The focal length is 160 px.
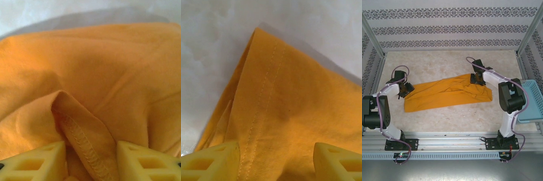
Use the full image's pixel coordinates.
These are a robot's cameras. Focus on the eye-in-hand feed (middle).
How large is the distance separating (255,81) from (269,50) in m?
0.022

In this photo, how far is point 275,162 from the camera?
11.4 cm

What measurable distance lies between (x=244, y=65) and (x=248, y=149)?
5.6 cm

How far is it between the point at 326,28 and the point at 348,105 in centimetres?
6.4

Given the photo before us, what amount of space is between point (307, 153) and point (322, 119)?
1.16 inches

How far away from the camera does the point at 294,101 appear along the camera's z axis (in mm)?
113

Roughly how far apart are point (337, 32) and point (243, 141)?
0.362 feet

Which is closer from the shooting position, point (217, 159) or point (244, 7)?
point (217, 159)

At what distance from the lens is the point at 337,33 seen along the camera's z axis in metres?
0.126

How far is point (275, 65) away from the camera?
0.107 m

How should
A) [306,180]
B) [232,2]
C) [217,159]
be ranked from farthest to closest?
[306,180], [232,2], [217,159]

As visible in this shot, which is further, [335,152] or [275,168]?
[275,168]

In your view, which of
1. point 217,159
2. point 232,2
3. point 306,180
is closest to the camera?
point 217,159

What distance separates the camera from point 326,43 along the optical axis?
0.125m

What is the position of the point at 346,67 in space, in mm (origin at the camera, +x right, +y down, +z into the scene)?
(64, -20, 133)

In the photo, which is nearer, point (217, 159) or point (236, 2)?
point (217, 159)

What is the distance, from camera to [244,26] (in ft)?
0.357

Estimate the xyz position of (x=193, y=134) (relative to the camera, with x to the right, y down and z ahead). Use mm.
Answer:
(-55, 31, 111)

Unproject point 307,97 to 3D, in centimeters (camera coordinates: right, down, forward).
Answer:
(2.7, 0.6, 11.4)

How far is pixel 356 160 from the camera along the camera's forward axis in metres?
0.070

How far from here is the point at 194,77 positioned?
10.6cm

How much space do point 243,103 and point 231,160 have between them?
37 mm

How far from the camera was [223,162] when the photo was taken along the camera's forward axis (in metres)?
0.069
